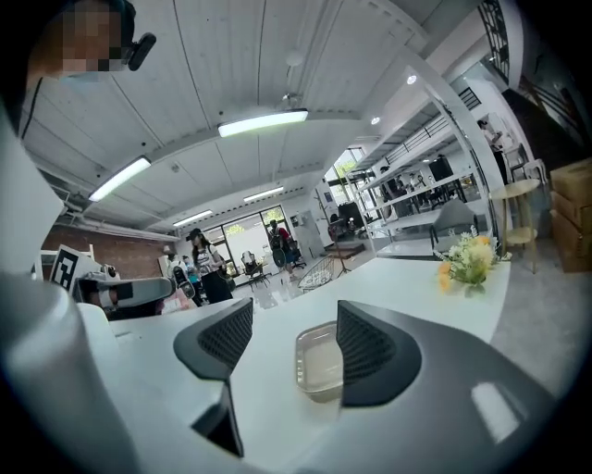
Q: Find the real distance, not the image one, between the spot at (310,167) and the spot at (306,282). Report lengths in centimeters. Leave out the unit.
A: 345.9
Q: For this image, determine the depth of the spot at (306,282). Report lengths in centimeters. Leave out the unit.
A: 168.0
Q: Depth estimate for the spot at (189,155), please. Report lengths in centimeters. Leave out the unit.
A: 187.5
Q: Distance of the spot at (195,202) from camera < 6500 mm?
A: yep
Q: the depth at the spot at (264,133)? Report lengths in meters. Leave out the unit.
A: 2.176
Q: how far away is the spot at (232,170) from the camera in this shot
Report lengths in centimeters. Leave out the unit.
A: 290.5
